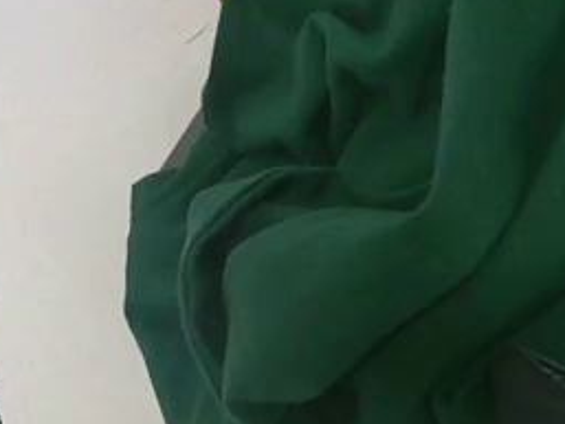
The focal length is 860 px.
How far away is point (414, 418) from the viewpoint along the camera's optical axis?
6.45 inches

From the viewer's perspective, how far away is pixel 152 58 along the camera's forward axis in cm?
41.1

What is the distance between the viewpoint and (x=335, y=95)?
0.23 metres

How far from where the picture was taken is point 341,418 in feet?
0.57

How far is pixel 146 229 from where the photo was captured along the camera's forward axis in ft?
0.88

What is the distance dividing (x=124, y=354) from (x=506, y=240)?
0.824 ft

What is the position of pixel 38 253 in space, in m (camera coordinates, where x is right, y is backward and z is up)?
(-0.116, -0.394, -0.020)

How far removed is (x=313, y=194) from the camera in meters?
0.21

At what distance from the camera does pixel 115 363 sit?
0.37 meters

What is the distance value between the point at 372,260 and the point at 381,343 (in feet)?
0.06

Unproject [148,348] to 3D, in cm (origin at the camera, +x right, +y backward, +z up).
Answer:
(-4.2, -25.9, -4.3)

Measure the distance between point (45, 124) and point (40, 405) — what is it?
138mm

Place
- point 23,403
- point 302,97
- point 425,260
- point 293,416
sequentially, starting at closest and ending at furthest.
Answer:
point 425,260 < point 293,416 < point 302,97 < point 23,403

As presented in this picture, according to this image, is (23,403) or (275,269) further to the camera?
(23,403)

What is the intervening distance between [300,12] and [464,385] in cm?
12.5

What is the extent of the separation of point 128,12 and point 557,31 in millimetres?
303

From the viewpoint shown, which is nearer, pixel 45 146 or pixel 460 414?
pixel 460 414

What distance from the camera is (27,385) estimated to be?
37.4cm

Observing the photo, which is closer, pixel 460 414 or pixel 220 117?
pixel 460 414

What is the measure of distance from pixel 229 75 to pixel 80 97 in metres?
0.17

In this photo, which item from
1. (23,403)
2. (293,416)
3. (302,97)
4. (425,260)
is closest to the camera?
(425,260)

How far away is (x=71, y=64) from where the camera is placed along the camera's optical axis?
42.2cm

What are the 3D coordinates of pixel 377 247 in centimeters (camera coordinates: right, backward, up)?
(1.6, -14.8, -0.6)
